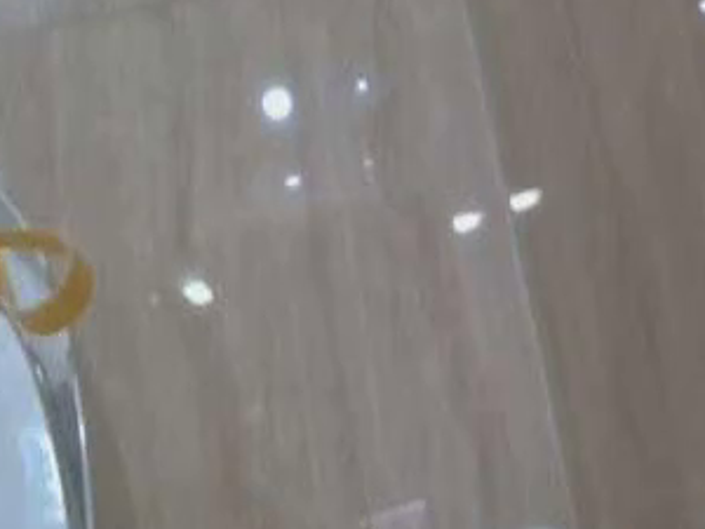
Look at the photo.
point (445, 407) range from camera - 70.0 cm
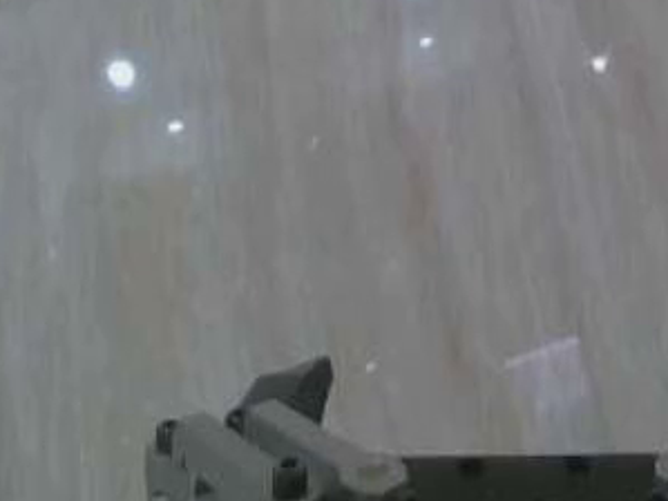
point (197, 86) range from camera - 73.5 cm
